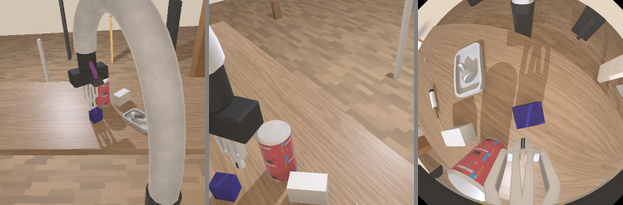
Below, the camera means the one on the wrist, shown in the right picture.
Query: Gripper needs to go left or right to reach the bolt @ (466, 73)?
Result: Confirmed: left.
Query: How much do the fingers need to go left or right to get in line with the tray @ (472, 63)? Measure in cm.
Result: Probably 12.3 centimetres to the left.
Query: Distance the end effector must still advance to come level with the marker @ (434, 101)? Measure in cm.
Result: Close to 2.8 centimetres.
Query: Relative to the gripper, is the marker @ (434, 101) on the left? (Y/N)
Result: Y.
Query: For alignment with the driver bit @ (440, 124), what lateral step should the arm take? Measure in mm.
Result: For the driver bit @ (440, 124): 252 millimetres to the left.
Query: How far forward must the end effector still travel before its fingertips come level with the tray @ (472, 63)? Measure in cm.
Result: Looks like 3.9 centimetres.
